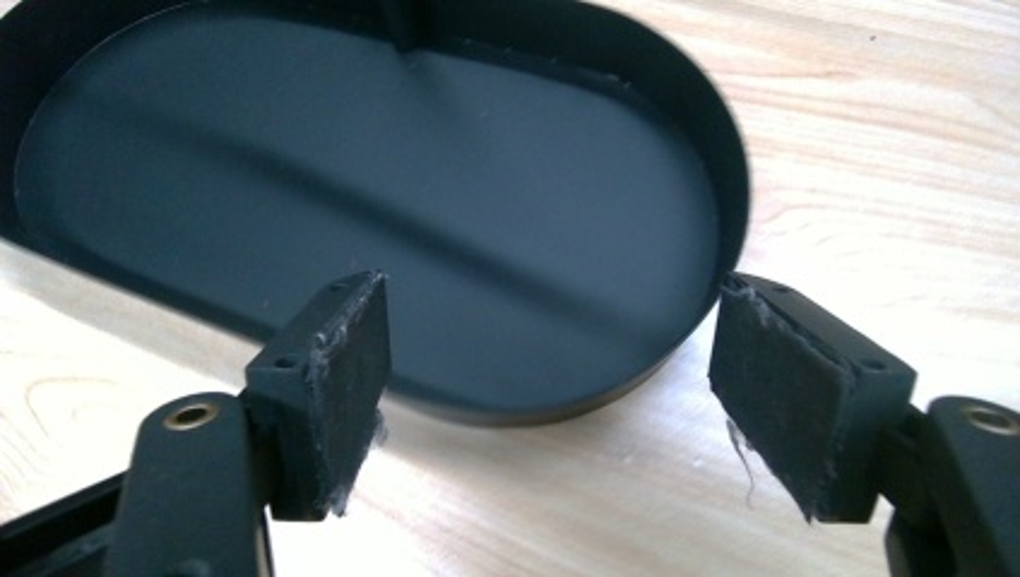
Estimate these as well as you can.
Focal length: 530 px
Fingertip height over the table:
6.0 cm.
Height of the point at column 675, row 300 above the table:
0.0 cm.
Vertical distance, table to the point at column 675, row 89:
2.0 cm.
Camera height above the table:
16.5 cm.
